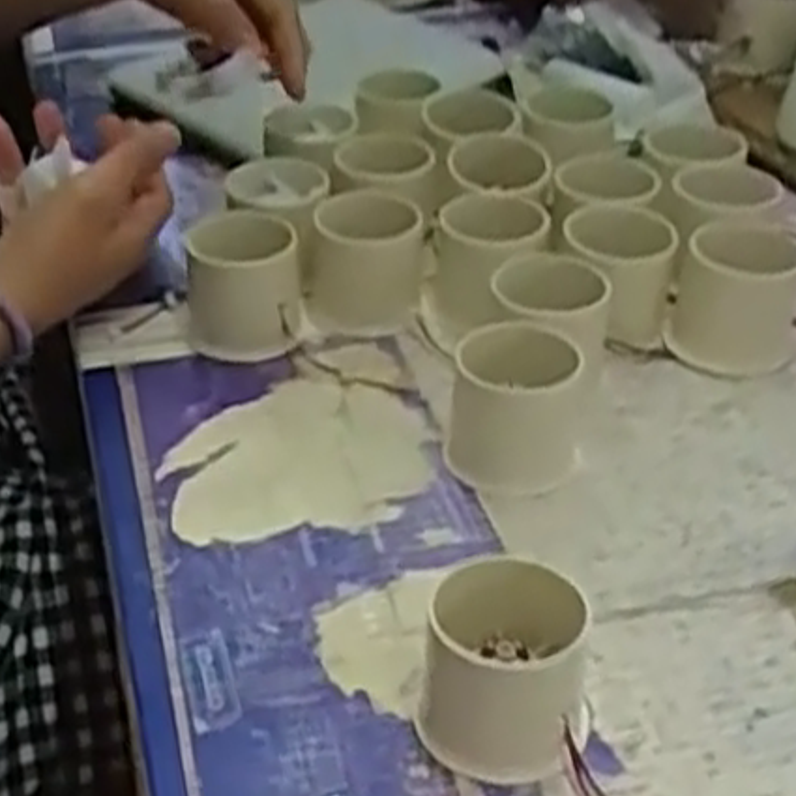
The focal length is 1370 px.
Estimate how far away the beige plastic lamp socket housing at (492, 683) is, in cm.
43.8
